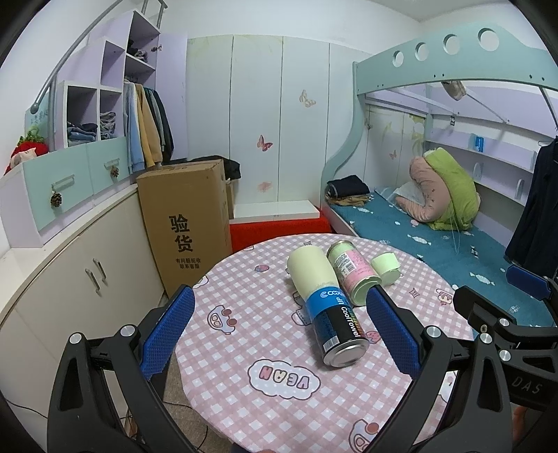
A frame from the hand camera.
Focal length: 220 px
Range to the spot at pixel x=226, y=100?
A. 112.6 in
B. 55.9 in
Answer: B
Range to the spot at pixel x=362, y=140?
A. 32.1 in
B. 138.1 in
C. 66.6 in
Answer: C
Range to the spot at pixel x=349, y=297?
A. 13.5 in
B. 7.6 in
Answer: A
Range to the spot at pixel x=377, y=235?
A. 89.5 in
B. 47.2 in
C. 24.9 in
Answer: B
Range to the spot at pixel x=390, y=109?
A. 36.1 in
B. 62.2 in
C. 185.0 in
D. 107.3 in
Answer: B
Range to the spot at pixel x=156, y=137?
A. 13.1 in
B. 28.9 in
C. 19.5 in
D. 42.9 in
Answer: D
